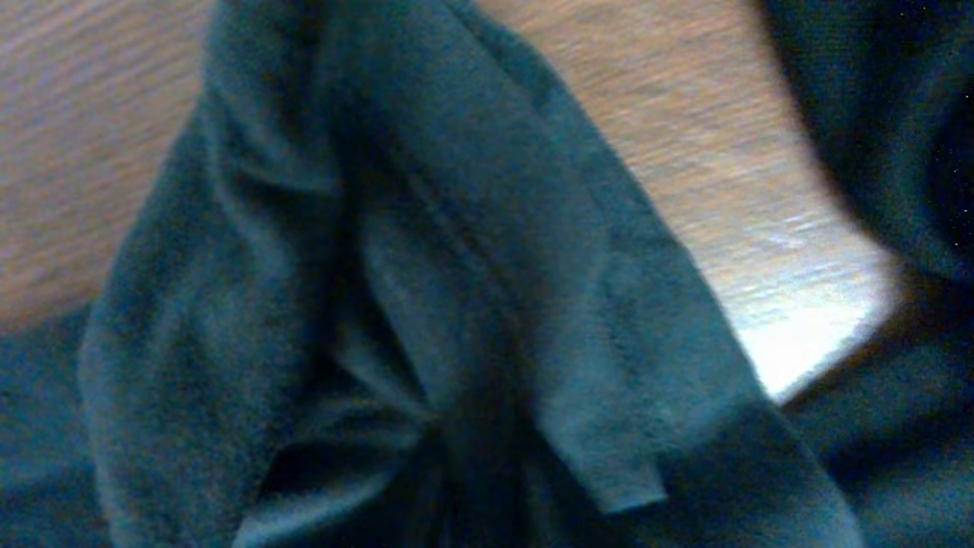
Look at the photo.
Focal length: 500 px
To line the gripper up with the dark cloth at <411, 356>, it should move 14mm to the left and 14mm up.
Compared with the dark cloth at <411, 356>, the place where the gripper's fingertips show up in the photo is lower.
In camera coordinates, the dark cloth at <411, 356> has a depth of 100mm.
